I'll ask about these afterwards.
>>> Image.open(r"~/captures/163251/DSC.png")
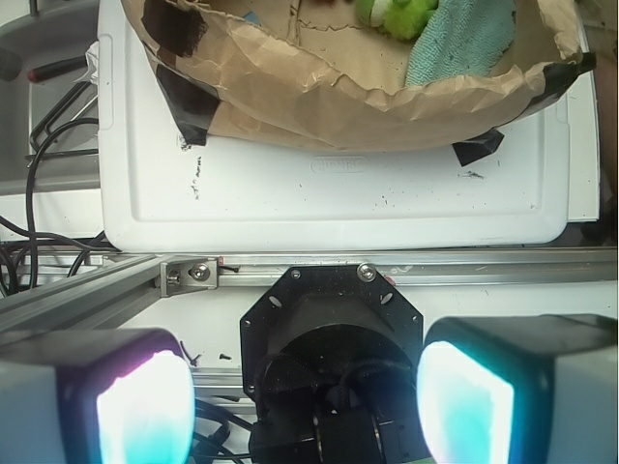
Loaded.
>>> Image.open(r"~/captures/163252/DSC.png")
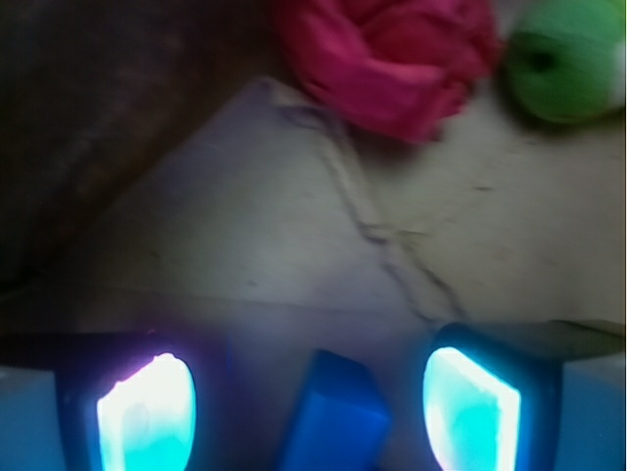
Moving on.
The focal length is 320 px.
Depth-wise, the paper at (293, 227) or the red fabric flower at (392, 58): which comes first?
The red fabric flower
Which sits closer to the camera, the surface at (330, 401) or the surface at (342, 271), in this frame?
The surface at (330, 401)
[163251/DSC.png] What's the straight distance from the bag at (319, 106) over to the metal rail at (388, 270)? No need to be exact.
18 cm
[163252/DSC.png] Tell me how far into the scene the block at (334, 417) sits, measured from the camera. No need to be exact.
8 cm
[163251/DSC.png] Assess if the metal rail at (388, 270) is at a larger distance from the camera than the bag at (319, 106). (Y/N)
Y
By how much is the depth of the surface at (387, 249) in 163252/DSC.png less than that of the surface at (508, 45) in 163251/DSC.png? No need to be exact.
14 cm
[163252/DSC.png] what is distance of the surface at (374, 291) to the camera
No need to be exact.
10 cm
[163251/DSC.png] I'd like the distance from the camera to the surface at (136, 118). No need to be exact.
29 cm
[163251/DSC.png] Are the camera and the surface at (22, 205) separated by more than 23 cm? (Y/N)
Y
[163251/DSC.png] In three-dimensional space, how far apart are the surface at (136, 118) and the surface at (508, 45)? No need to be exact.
33 cm
